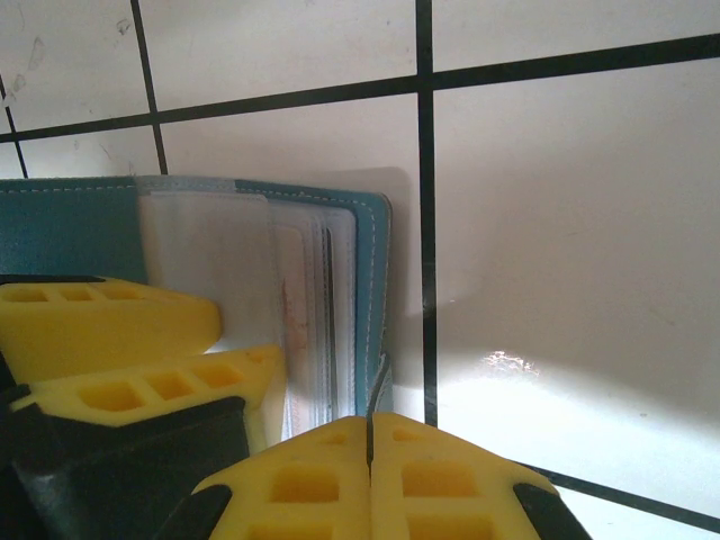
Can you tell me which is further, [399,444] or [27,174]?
[27,174]

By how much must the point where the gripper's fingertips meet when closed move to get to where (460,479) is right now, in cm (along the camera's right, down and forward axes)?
(1.4, -0.2, -2.4)

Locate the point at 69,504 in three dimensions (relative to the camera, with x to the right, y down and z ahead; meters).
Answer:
(-0.044, 0.035, 0.067)

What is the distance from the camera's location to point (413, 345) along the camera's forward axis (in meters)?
0.126

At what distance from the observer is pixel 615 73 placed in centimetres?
8.6

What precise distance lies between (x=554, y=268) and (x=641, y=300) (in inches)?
0.74

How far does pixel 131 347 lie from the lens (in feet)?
0.422

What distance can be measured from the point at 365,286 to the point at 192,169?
0.250 ft

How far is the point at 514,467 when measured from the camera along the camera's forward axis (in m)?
0.067

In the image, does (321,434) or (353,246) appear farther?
(353,246)

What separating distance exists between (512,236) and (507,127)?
25 millimetres

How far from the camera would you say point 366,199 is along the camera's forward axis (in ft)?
0.374

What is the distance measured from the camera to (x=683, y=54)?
8.0 centimetres

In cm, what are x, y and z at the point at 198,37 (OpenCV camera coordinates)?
(-4.9, -7.2, 13.4)

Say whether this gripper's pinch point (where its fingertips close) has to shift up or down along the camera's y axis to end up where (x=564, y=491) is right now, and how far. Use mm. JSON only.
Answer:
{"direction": "down", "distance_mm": 22}

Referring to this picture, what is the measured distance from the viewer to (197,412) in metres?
0.086

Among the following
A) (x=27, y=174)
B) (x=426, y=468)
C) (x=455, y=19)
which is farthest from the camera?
(x=27, y=174)

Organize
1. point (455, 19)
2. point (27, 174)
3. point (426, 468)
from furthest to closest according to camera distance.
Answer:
point (27, 174), point (455, 19), point (426, 468)

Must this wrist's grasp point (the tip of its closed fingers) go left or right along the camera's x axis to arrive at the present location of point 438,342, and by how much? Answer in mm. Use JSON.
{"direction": "right", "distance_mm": 19}

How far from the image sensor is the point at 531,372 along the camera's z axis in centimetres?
11.1

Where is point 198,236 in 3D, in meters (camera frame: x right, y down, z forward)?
(-0.055, -0.013, 0.152)

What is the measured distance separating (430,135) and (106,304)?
3.89 inches

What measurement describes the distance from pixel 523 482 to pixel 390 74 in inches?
3.61

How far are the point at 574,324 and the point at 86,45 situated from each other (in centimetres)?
18.6

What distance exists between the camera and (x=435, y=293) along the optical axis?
0.387ft

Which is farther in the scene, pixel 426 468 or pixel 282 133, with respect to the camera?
pixel 282 133

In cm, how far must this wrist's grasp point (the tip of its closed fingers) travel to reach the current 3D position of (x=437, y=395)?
3.9
